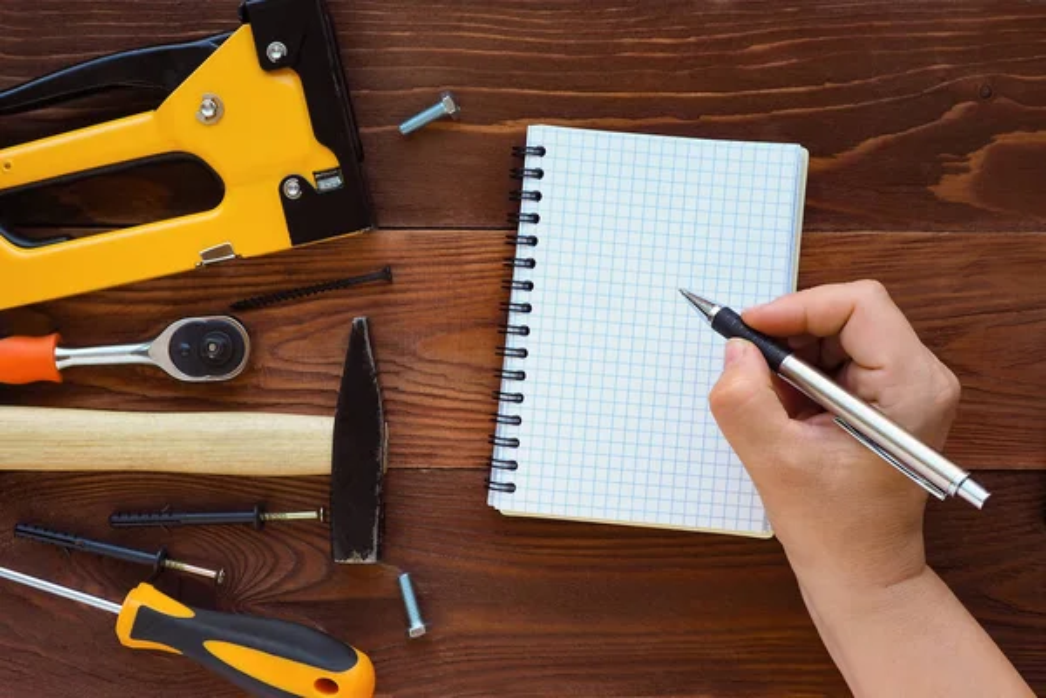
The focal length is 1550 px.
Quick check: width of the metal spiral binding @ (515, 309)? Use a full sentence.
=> To grasp the metal spiral binding @ (515, 309), the gripper must open about 10 mm.
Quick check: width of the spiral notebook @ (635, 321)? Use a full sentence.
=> To grasp the spiral notebook @ (635, 321), the gripper must open about 86 mm.
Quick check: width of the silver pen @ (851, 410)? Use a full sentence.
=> To grasp the silver pen @ (851, 410), the gripper must open about 11 mm.
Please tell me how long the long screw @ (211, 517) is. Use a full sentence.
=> The length of the long screw @ (211, 517) is about 85 mm.
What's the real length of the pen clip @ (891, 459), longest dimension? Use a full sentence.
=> The actual length of the pen clip @ (891, 459) is close to 45 mm.
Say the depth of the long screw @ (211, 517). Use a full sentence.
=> The camera sees the long screw @ (211, 517) at a depth of 617 mm.
